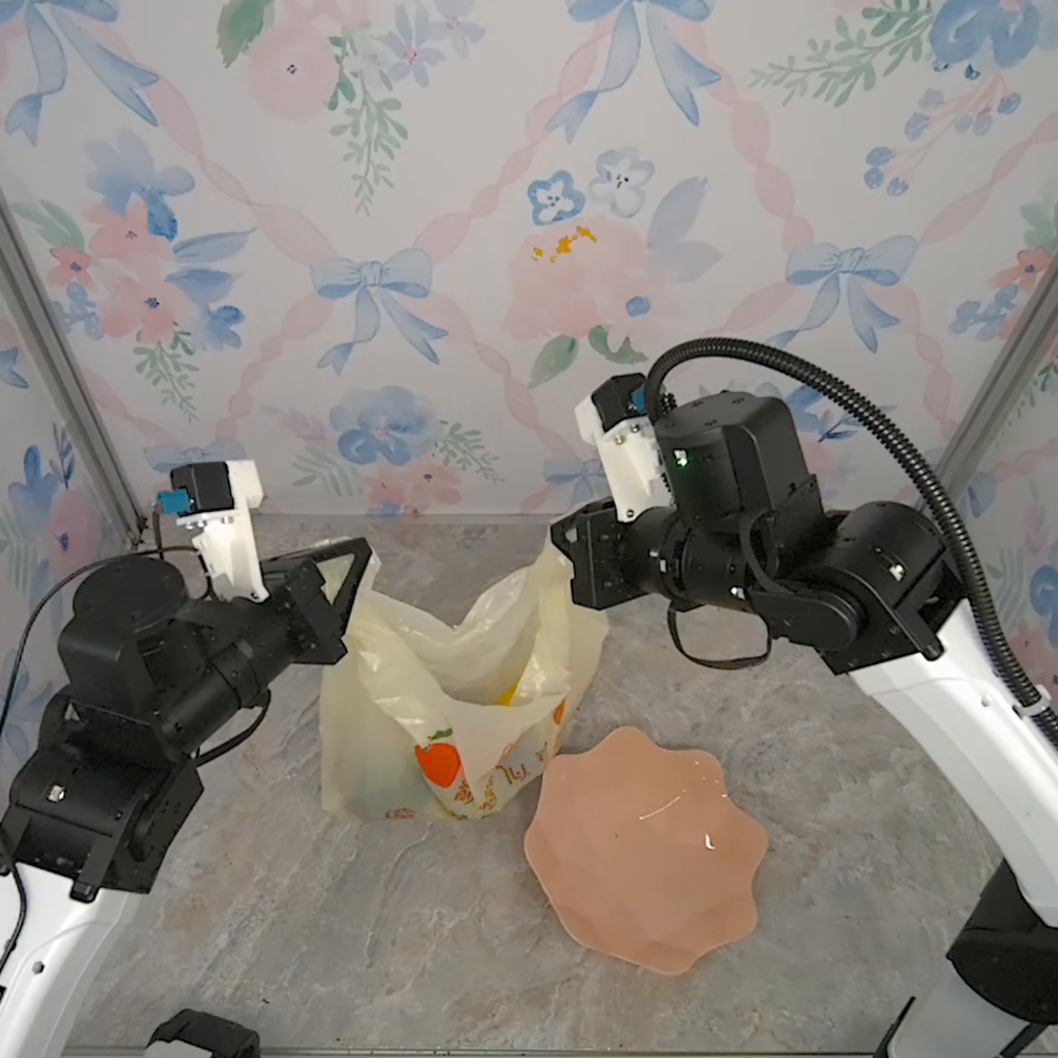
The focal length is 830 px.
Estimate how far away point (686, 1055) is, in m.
0.80
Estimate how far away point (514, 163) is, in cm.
90.2
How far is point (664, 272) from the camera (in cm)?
100.0
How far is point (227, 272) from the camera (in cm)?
99.2
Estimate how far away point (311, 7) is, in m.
0.79
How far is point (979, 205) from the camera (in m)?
0.93
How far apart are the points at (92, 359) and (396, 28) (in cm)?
55.0
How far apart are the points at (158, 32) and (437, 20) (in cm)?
27.1
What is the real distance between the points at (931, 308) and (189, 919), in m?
1.12
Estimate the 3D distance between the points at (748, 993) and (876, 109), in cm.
91.3
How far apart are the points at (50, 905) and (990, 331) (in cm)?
118.2
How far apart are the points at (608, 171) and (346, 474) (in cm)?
54.5
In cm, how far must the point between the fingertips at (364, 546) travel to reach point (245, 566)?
10.9
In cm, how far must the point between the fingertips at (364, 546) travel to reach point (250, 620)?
12.0
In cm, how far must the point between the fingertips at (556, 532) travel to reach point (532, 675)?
16.3
